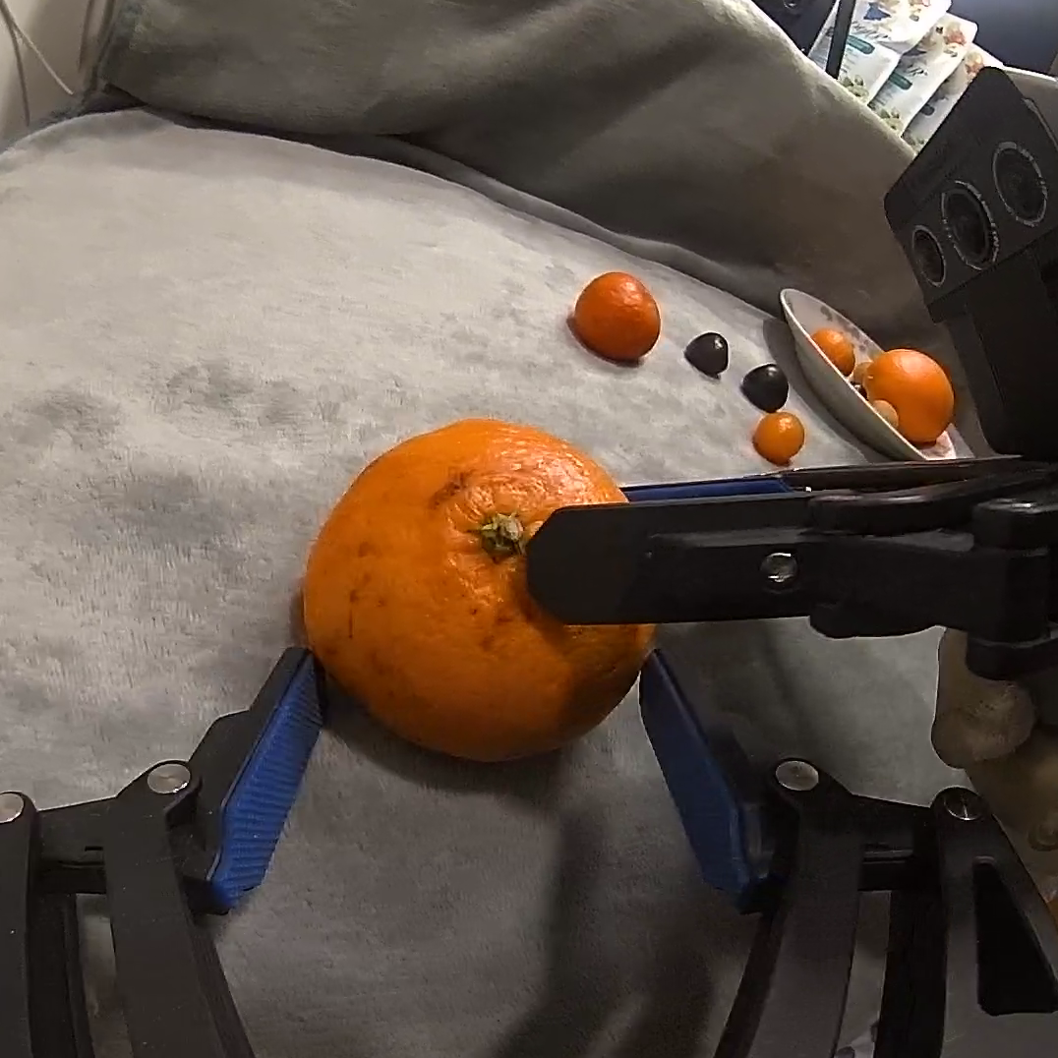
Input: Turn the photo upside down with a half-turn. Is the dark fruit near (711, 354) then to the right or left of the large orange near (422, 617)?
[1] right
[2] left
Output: 2
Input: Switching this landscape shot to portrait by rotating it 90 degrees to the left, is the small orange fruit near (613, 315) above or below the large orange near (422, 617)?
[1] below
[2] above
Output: 2
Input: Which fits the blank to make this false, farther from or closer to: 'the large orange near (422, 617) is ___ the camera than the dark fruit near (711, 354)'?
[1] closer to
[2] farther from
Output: 2
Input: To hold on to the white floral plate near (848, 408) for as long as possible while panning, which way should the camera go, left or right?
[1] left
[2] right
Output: 2
